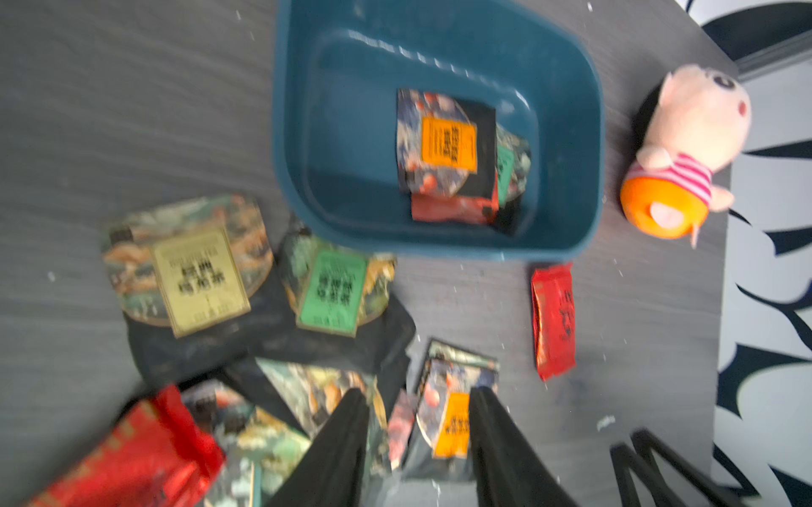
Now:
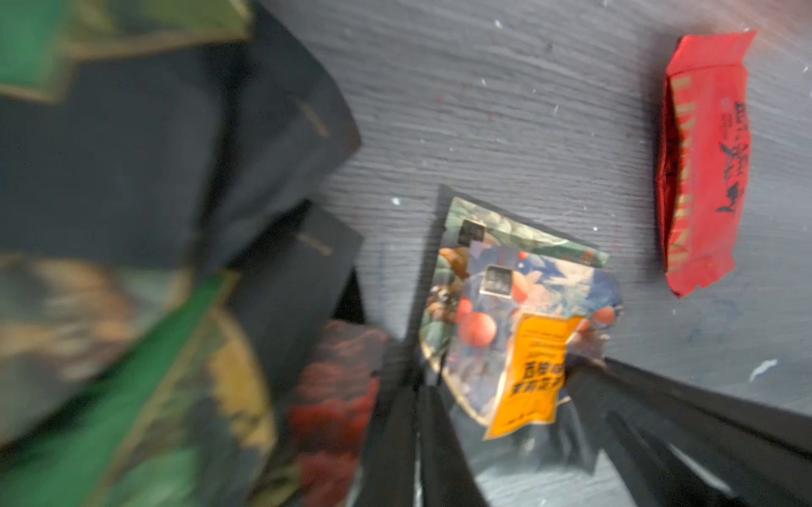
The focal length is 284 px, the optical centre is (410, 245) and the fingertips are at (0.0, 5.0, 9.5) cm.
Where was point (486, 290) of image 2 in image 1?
[436, 381]
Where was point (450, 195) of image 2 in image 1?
[432, 339]
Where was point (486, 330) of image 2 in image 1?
[435, 399]
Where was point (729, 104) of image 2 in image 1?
[562, 293]
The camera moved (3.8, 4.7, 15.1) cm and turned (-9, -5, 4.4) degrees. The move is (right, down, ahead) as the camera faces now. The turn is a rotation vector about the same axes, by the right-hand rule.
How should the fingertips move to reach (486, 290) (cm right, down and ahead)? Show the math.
Match in image 1: (436, 381)
Lens distortion: small, but non-square pixels can throw off triangulation
Depth by eye ≈ 9.3 cm
Right of the camera = (x - centre x) * depth / focal length = (486 - 410) * 9.3 / 284 = 2.5 cm
Down from the camera = (y - centre y) * depth / focal length = (290 - 245) * 9.3 / 284 = 1.5 cm
Offset = (right, down, depth) - fingertips = (2.5, 1.5, 9.3) - (0.0, 5.0, 9.5) = (2.5, -3.5, -0.2) cm
If I closed now, would that point be between the fingertips? no
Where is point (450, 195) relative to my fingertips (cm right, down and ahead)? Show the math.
Match in image 1: (432, 339)
Lens distortion: small, but non-square pixels can throw off triangulation
Depth by eye ≈ 9.9 cm
Right of the camera ≈ 1.4 cm
Down from the camera ≈ -1.6 cm
Offset = (right, down, depth) - fingertips = (1.4, -1.6, 9.9) - (0.0, 5.0, 9.5) = (1.4, -6.6, 0.4) cm
If I closed now, would that point be between the fingertips? no
